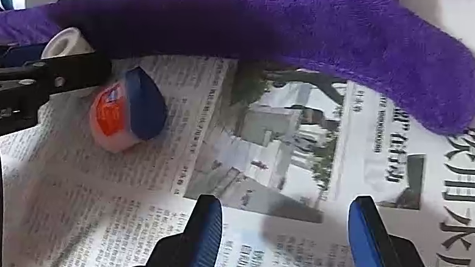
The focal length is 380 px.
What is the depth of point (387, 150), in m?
0.145
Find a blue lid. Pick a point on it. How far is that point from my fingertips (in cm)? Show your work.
Where the fingertips would meet: pixel (288, 213), depth ≈ 12.9 cm
Blue lid: pixel (146, 104), depth ≈ 16.4 cm
Forward = object depth - fingertip depth = 16.4 - 12.9 = 3.5 cm
Right of the fingertips ≈ -6.5 cm
Down from the fingertips ≈ -3.9 cm
Straight-line distance = √(forward² + right² + down²) = √(3.5² + (-6.5)² + (-3.9)²) = 8.3 cm
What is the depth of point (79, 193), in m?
0.166
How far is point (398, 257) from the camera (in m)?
0.085
